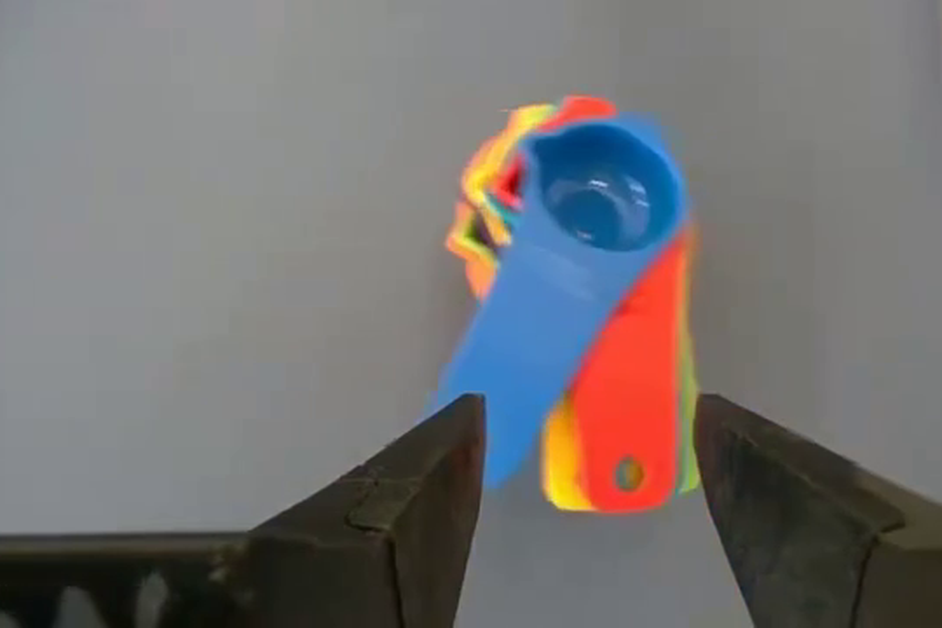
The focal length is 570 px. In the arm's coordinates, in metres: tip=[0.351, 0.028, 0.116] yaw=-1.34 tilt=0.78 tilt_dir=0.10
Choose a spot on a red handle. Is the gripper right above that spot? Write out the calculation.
Red handle: at (632, 410)
Where the gripper would land: (548, 472)
Error right in the image ~ 0.023 m
Error up in the image ~ 0.016 m
Image right, in the arm's axes = (cos(yaw), sin(yaw)) = (cos(-1.34), sin(-1.34)) = (0.229, -0.973)
Image up, in the arm's axes = (-sin(yaw), cos(yaw)) = (0.973, 0.229)
Move = error right * image right + error up * image up = 0.023 * (0.229, -0.973) + 0.016 * (0.973, 0.229) = (0.021, -0.019) m
Target = tip + move = (0.351, 0.028) + (0.021, -0.019) = (0.372, 0.009) m
Length of the move = sqrt(0.021**2 + (-0.019)**2) = 0.028 m
Lined up (within 0.02 m)? 0.028 >= 0.02, so no
